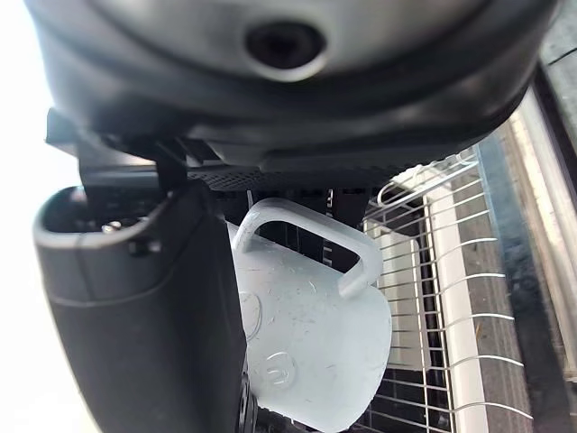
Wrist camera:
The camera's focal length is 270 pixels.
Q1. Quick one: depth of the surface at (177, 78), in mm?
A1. About 43 mm.

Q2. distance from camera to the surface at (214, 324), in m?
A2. About 0.062 m.

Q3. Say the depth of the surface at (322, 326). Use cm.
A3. About 10.7 cm.

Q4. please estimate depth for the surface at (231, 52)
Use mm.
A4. About 41 mm.

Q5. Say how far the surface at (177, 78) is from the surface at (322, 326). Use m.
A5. About 0.095 m.

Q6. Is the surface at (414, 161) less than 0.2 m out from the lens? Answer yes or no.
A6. Yes.

